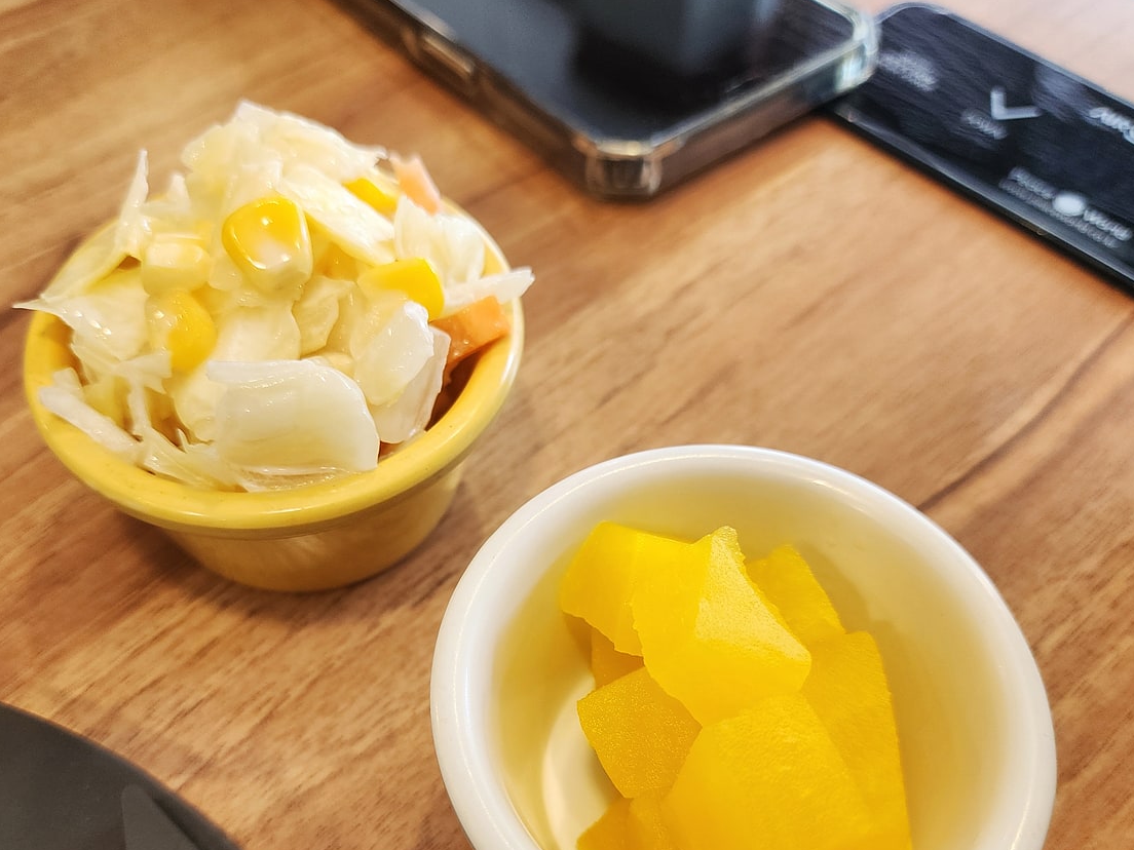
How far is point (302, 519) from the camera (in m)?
0.133
